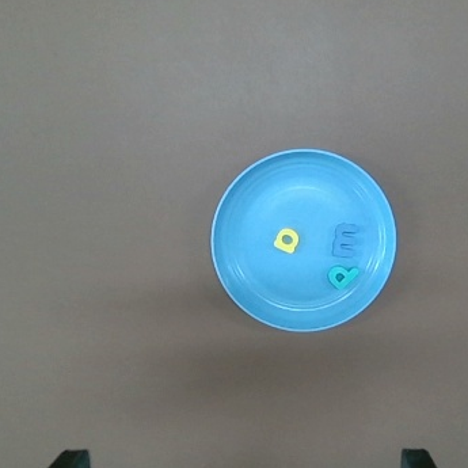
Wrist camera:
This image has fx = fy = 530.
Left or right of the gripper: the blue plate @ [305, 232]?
right
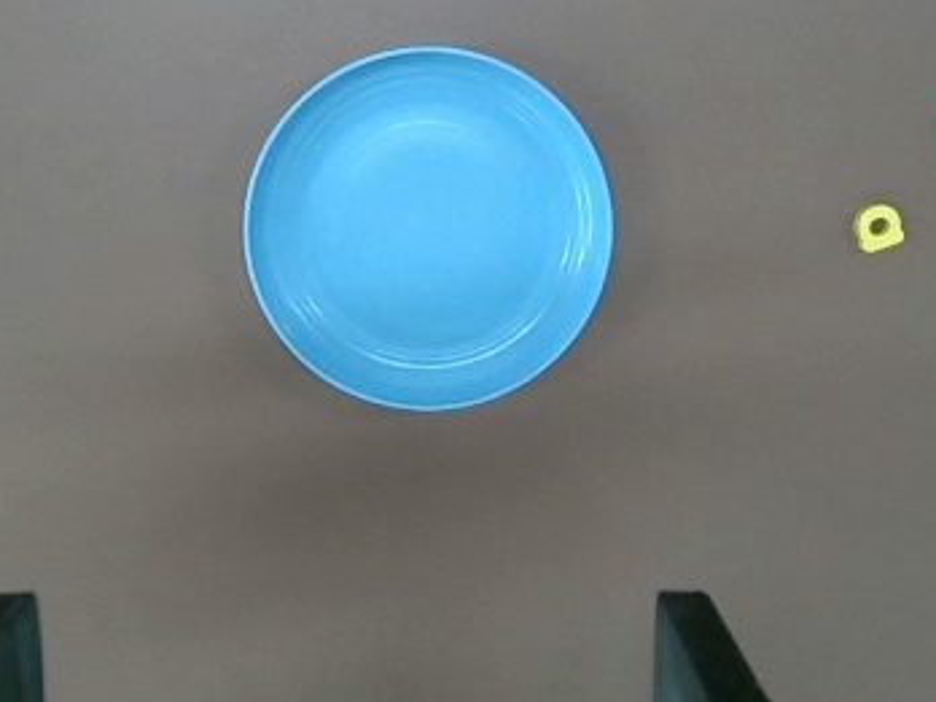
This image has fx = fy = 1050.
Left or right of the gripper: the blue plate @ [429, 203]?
right
